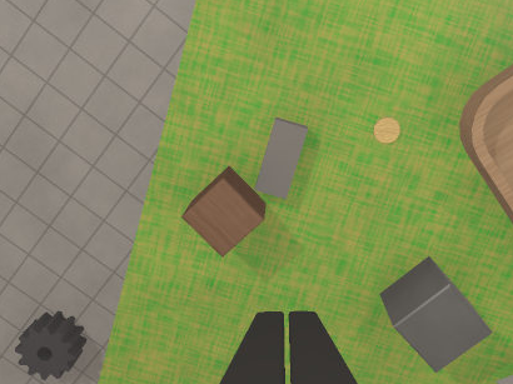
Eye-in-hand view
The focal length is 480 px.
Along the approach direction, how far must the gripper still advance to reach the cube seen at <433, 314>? approximately 186 mm
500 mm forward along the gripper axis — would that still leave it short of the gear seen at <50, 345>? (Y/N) N
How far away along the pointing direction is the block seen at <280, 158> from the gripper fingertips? approximately 215 mm
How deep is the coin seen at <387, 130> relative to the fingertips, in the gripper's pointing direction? approximately 225 mm
